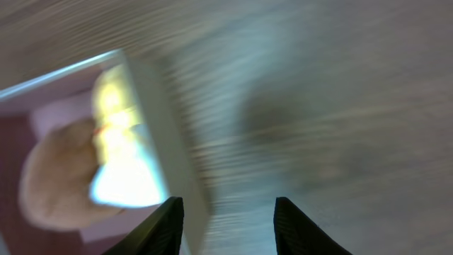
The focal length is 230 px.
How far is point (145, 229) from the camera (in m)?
0.066
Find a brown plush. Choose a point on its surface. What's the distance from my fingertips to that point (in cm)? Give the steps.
Where the fingertips would meet: at (223, 211), depth ≈ 9.5 cm
Brown plush: at (60, 167), depth ≈ 21.1 cm
Ahead = object depth − fingertip depth = 21.1 − 9.5 = 11.6 cm
Right of the fingertips ≈ -15.2 cm
Down from the fingertips ≈ 0.3 cm
Distance = √(ahead² + right² + down²) = √(11.6² + (-15.2)² + 0.3²) = 19.1 cm
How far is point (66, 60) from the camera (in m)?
0.267
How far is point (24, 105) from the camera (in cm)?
26.0
